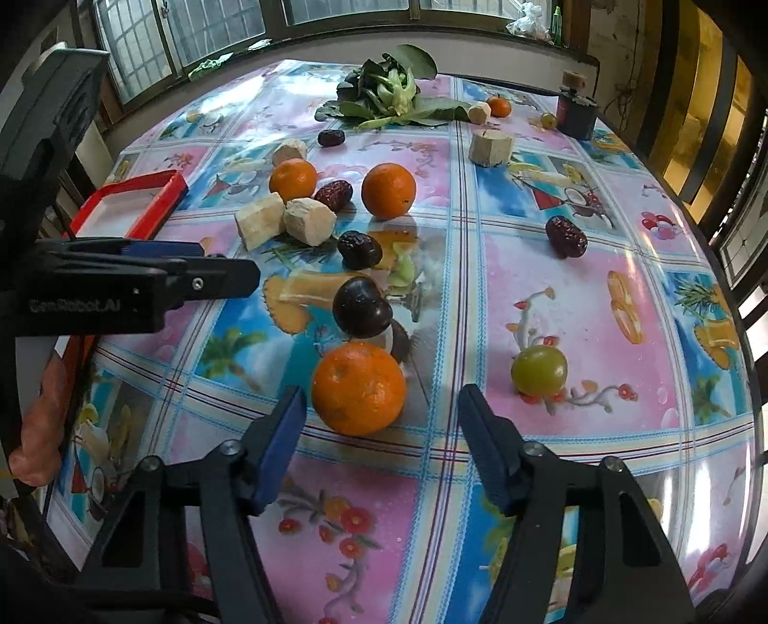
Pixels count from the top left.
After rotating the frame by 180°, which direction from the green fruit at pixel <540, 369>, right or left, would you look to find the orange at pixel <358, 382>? right
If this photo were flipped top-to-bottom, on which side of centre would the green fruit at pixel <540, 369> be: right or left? right
